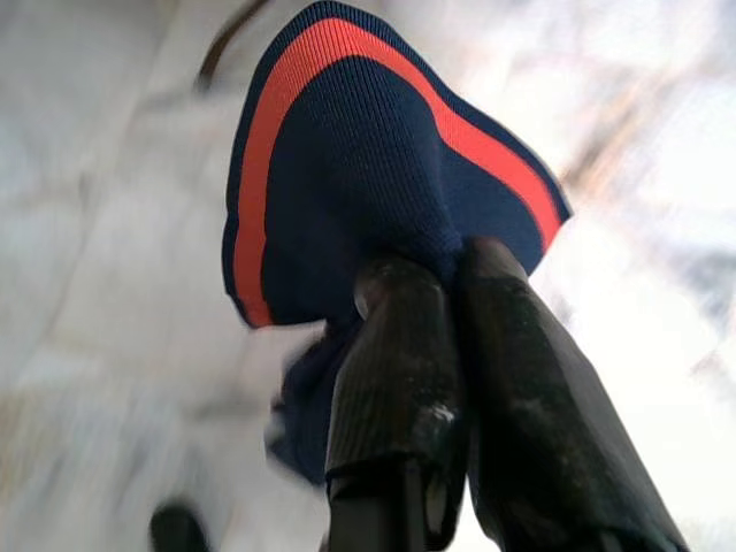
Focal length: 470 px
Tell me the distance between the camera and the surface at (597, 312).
It's about 0.642m away.
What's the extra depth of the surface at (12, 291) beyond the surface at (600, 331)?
0.103m farther.
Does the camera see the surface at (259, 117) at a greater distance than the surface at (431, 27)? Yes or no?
no
